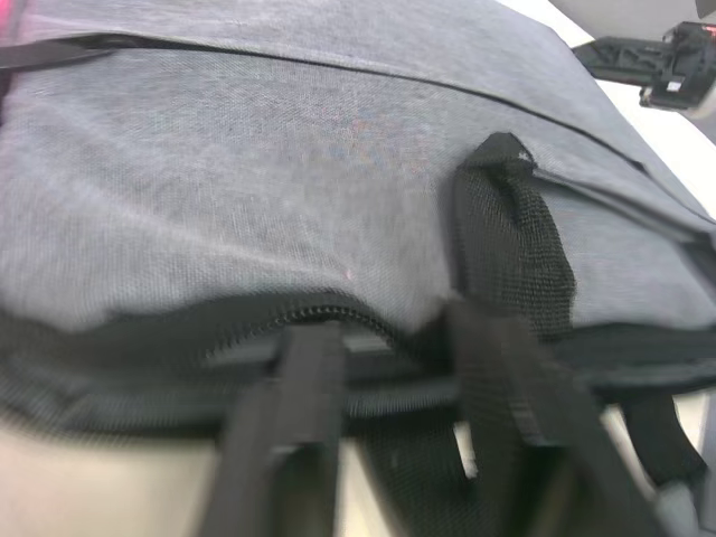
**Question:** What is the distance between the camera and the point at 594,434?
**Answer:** roughly 6.3 centimeters

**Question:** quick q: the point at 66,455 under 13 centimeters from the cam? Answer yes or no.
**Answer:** yes

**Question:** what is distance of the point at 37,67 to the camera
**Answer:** roughly 12.4 centimeters

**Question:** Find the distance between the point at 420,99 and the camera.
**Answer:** roughly 17.7 centimeters

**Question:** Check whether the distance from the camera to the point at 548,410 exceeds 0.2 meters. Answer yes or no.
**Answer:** no

